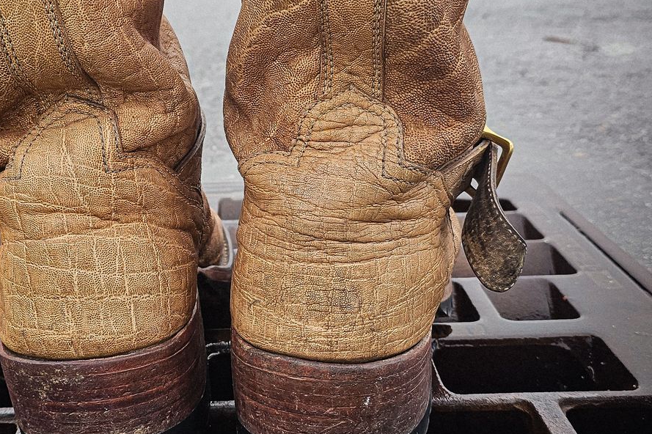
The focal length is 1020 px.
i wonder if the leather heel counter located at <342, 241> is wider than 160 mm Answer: no
